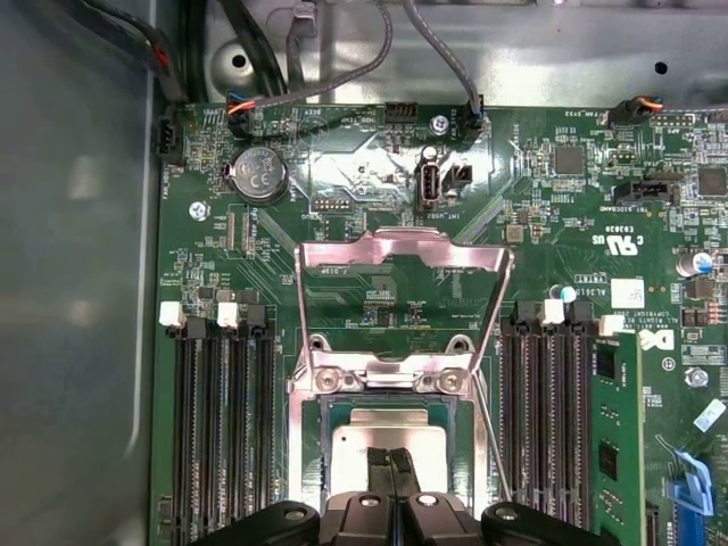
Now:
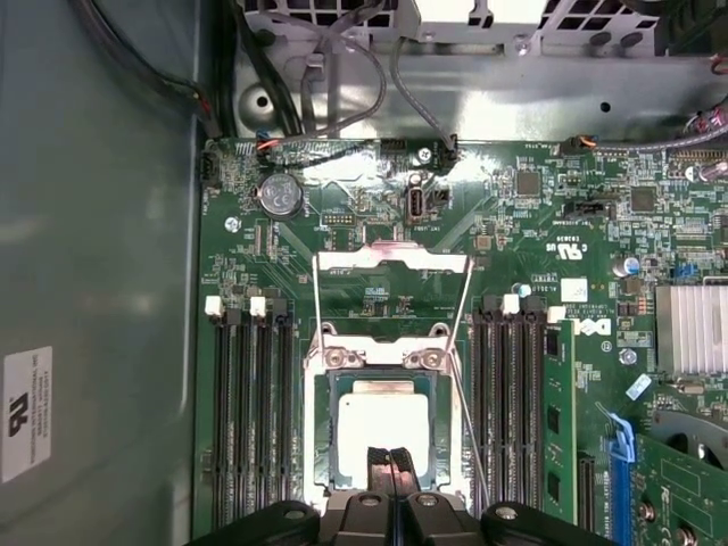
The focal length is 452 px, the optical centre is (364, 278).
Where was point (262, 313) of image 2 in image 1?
[232, 323]
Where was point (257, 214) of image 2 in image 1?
[230, 198]
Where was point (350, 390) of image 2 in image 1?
[347, 421]
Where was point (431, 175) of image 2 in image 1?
[448, 150]
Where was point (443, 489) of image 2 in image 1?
out of view
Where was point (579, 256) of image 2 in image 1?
[634, 251]
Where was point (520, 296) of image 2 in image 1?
[564, 301]
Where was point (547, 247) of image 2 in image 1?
[594, 239]
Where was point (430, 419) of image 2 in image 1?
[448, 457]
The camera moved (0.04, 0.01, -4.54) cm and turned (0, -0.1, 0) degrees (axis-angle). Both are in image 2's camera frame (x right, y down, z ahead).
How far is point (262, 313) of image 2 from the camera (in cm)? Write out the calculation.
Match in image 1: (232, 323)
Lens distortion: small
With the camera's turn undone = (232, 323) rotated by (0, 0.1, 0) degrees = (233, 323)
Shift in x = 233 - 262 = -29 px
Pixels from centre = 233 - 364 = -131 px
Depth = (focal length × move right - pixels from centre × move ahead) / shift = (452 × 0.04 - (-131) × (-4.54)) / (-29) = (18.08 - 594.74) / (-29) = -576.66 / (-29) = 19.9 cm
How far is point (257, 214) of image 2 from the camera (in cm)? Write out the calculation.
Match in image 1: (230, 198)
Lens distortion: small
With the camera's turn undone = (230, 198) rotated by (0, 0.1, 0) degrees = (231, 198)
Shift in x = 231 - 257 = -26 px
Pixels from centre = 231 - 364 = -133 px
Depth = (focal length × move right - pixels from centre × move ahead) / shift = (452 × 0.04 - (-133) × (-4.54)) / (-26) = (18.08 - 603.82) / (-26) = -585.74 / (-26) = 22.5 cm
